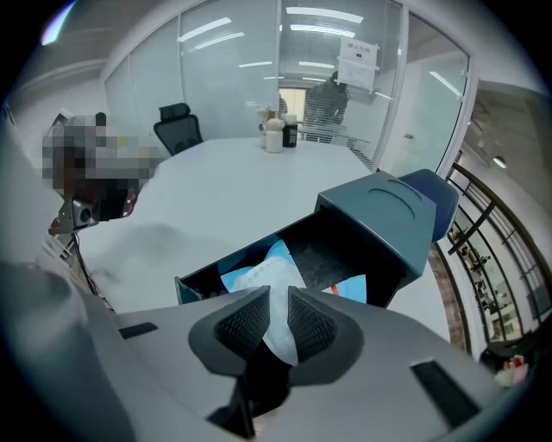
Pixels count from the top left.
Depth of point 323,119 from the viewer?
98.5 centimeters.
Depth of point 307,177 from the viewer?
35.2 centimeters.
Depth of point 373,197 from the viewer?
16.6 centimeters.
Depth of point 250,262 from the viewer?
14.7 centimeters.
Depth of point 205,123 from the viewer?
112.8 centimeters.
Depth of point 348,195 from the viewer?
16.5 centimeters.
